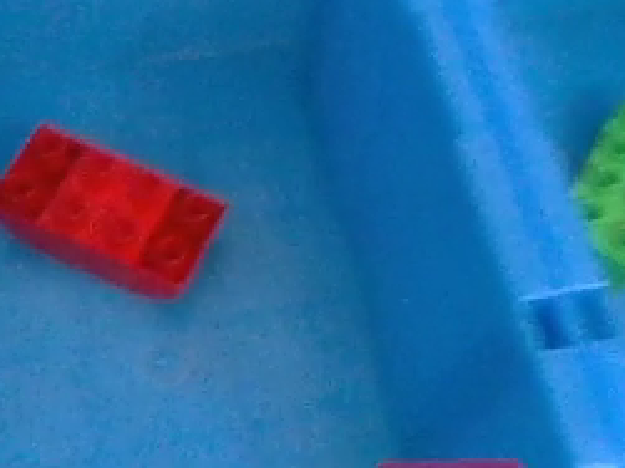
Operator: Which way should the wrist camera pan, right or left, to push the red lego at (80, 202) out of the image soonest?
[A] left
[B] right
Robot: B
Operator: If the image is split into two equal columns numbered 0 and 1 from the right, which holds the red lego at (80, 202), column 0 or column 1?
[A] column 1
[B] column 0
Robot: A
